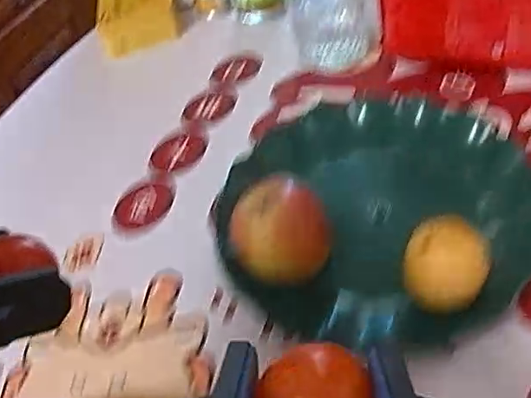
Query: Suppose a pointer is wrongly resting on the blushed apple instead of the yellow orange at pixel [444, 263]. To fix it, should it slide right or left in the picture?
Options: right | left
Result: right
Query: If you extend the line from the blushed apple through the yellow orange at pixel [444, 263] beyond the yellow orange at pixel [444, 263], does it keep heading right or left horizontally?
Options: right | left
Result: right
